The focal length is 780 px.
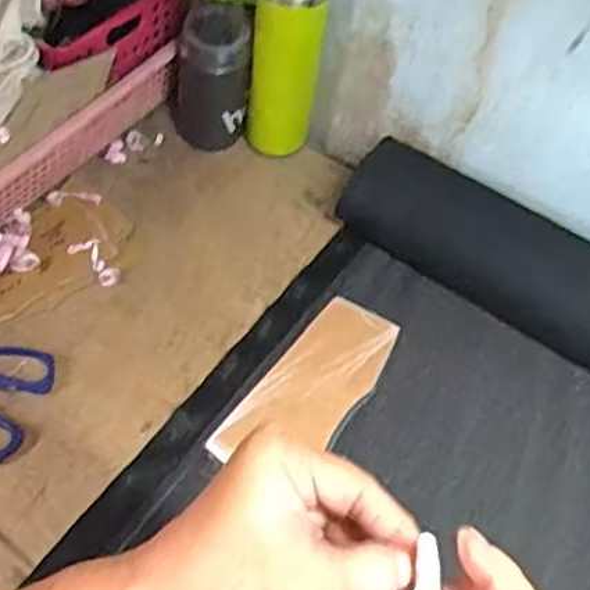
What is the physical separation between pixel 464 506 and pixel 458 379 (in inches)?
4.31

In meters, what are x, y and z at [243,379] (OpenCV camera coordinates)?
(-0.045, 0.071, 0.657)

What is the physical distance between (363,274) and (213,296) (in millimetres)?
140

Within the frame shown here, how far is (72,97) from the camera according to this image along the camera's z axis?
2.106ft

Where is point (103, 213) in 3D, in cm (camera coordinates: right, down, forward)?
(-18.5, -7.9, 72.8)

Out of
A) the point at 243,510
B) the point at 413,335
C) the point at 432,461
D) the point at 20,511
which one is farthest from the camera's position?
the point at 413,335

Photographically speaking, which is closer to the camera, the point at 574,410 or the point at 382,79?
the point at 574,410

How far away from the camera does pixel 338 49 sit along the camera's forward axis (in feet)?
2.44

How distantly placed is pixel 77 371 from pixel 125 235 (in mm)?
147

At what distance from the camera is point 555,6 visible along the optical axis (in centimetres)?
59.0

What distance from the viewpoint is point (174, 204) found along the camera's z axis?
0.76 m

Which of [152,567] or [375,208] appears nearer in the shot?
[152,567]

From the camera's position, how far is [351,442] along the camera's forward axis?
0.63 metres

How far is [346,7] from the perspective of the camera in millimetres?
691

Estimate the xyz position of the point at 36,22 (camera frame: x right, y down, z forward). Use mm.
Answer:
(-197, -208, 567)

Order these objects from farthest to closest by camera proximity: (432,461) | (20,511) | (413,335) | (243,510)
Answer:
(413,335) → (432,461) → (20,511) → (243,510)

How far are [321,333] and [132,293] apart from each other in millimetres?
172

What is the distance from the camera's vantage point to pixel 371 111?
30.71 inches

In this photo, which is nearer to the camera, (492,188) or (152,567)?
(152,567)

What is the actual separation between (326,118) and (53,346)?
1.208 ft

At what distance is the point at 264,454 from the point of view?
0.29 metres

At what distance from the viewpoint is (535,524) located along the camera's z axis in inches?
24.00

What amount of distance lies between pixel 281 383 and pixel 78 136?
298mm
